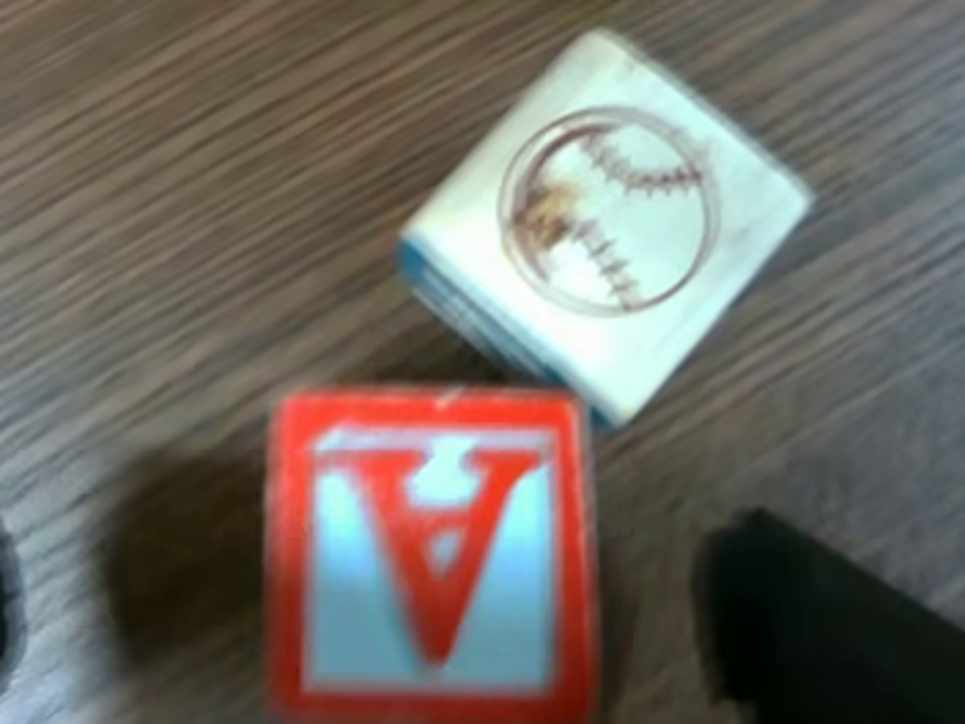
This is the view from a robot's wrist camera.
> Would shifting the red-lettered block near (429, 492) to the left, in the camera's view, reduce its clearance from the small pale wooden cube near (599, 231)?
No
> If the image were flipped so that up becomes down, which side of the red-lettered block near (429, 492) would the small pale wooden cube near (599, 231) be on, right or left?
Right
